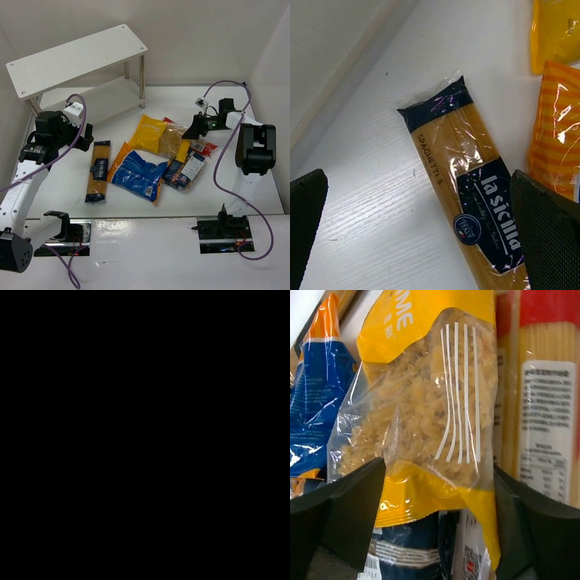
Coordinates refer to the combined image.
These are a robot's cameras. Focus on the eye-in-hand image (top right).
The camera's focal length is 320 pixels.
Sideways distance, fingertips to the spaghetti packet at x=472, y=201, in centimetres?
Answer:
5.0 centimetres right
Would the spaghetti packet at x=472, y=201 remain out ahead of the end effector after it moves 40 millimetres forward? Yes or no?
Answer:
Yes
